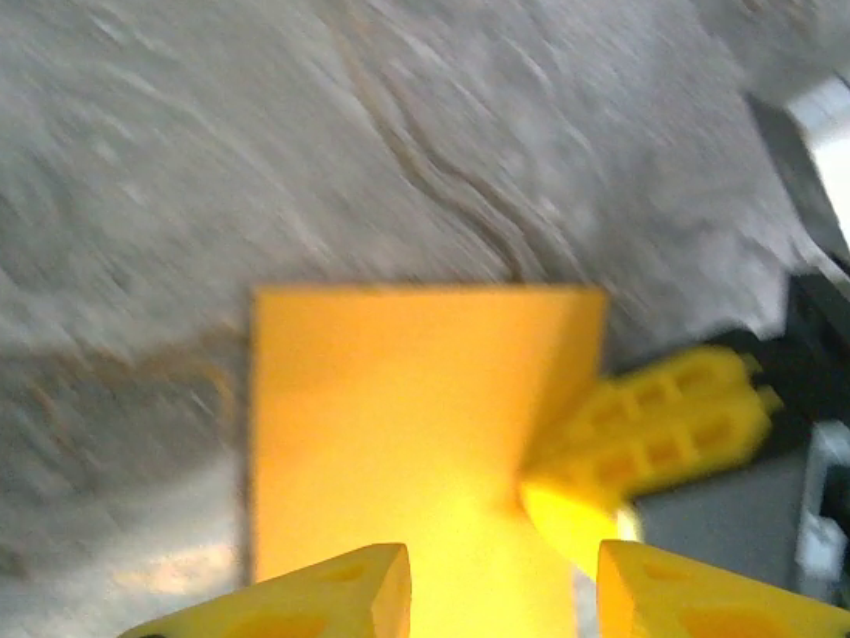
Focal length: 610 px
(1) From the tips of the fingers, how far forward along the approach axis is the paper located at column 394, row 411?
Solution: around 0.043 meters
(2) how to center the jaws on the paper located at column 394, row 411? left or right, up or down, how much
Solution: 0.023 meters left, 0.003 meters up
